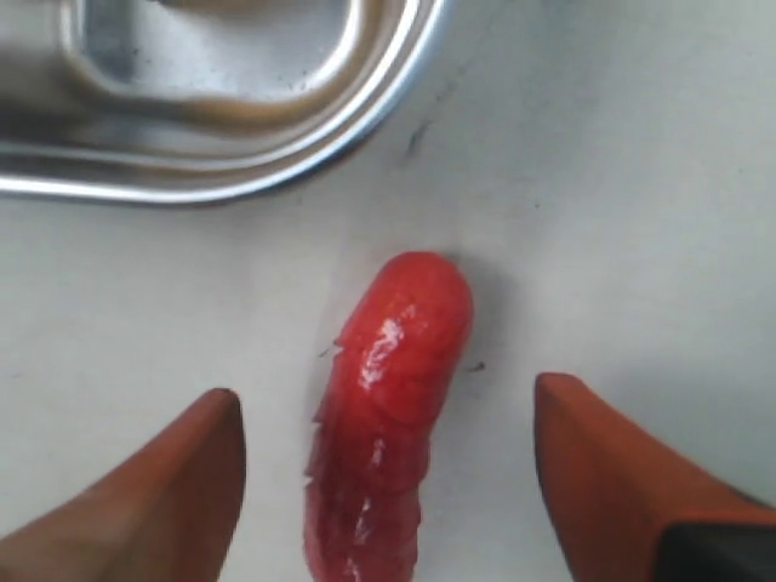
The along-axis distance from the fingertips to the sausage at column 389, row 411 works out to 0.7 centimeters.
